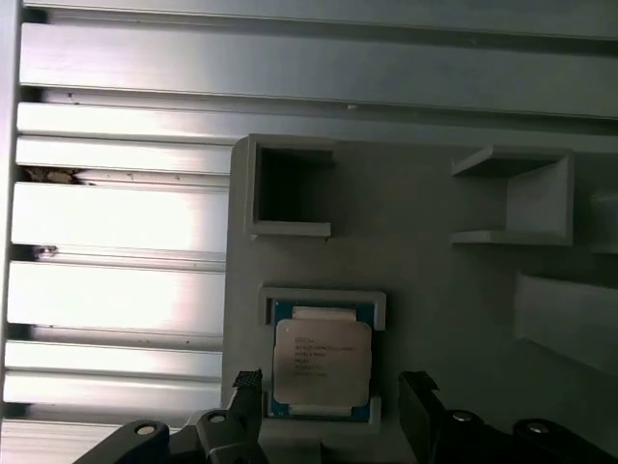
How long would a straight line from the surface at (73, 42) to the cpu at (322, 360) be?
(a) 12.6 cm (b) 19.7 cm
b
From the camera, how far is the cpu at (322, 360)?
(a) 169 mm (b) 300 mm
a
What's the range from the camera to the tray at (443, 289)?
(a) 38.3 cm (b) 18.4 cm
b
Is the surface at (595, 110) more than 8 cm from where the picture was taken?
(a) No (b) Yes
b
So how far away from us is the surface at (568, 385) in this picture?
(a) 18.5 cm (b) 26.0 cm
a
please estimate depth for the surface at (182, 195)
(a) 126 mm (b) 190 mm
b
